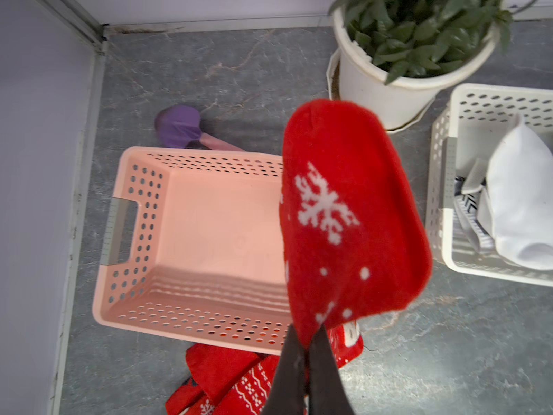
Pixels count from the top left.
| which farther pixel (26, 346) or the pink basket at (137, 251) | pixel (26, 346) |
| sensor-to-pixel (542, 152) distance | 0.250 m |
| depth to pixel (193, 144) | 0.387 m |
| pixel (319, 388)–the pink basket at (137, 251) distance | 0.358 m |
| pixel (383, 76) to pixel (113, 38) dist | 0.495 m |
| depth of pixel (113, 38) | 0.455 m |
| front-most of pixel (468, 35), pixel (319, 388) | pixel (319, 388) |
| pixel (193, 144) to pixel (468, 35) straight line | 0.365 m |
